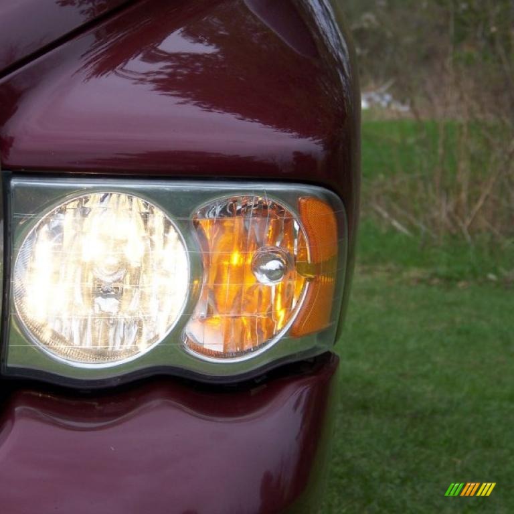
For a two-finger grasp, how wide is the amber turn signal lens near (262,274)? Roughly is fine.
Approximately 0.2 metres
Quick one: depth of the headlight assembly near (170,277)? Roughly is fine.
Approximately 1.6 metres
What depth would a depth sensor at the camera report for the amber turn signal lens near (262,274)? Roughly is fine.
Approximately 1.6 metres
